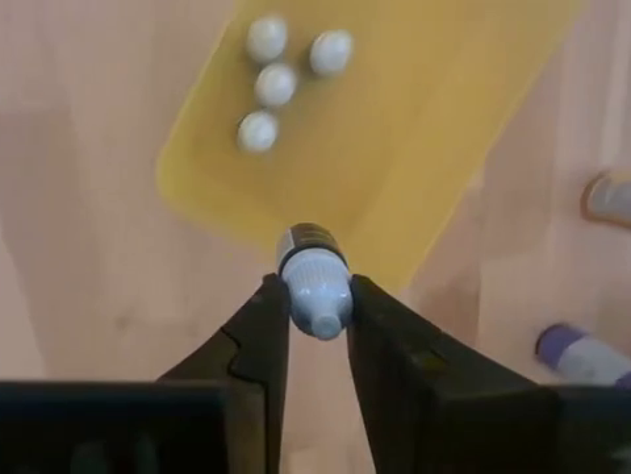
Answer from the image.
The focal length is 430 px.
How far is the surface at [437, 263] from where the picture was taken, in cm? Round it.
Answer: 28 cm
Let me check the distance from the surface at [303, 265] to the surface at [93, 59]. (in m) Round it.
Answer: 0.17 m
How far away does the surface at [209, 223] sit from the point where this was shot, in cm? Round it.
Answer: 24 cm
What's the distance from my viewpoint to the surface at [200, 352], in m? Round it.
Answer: 0.07 m
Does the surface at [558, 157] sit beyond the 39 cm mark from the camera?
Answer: No
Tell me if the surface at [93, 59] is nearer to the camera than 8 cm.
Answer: No
